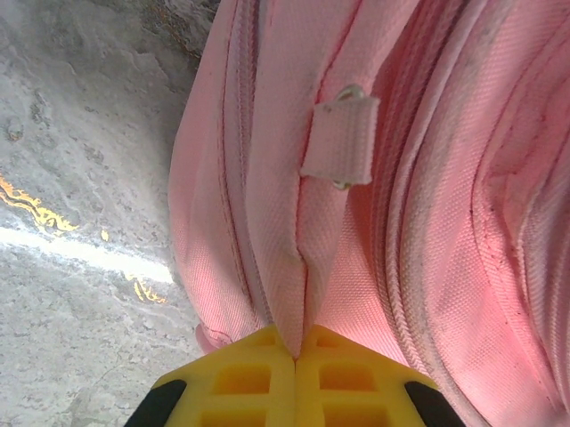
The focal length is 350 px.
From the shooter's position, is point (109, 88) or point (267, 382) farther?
point (109, 88)

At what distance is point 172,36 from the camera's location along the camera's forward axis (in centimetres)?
12.2

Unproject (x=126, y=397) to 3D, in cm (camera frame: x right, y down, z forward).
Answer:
(-8.4, 9.4, 17.8)

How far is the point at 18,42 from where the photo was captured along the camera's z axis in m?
0.10

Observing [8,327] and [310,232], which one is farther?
[8,327]

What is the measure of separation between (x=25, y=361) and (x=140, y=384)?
0.06 m

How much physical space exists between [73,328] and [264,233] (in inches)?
4.84

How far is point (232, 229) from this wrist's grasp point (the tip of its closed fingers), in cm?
3.6

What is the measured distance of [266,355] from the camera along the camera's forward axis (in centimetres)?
7.3

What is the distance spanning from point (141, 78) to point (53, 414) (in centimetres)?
15.8

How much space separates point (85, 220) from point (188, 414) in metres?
0.10

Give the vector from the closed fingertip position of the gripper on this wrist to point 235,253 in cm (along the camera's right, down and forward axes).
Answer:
(-1.7, -2.3, 0.9)

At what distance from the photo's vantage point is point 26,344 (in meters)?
0.14

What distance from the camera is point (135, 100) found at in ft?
0.41

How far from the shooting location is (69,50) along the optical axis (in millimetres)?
110

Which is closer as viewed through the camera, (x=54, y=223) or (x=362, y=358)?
(x=362, y=358)

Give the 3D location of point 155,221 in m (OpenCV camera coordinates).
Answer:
(-0.056, 0.003, 0.147)

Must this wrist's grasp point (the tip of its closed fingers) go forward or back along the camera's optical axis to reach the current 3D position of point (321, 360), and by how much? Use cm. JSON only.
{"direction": "back", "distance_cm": 2.2}

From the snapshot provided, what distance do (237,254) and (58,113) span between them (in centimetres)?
7.8

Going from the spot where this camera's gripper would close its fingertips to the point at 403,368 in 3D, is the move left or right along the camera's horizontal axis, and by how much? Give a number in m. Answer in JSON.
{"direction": "right", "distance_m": 0.021}

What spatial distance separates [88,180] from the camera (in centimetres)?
12.8

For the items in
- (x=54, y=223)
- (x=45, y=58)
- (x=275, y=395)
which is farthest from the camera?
(x=54, y=223)

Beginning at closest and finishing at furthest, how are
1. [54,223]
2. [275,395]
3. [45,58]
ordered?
[275,395], [45,58], [54,223]

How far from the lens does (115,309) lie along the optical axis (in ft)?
0.51

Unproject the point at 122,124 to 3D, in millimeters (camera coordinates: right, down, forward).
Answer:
(-61, -33, 126)

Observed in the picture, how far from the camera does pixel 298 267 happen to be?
0.07m

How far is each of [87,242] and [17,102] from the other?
0.179 ft
